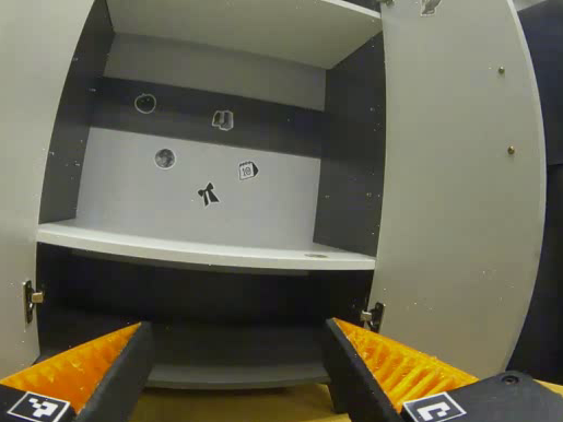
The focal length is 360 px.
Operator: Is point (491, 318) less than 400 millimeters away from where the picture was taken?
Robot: yes
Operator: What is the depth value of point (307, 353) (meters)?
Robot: In camera coordinates, point (307, 353) has a depth of 0.575 meters.
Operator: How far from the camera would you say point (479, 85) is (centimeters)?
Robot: Looking through the camera, point (479, 85) is about 32.4 centimeters away.
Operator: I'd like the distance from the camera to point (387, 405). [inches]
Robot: Point (387, 405) has a depth from the camera of 3.3 inches.
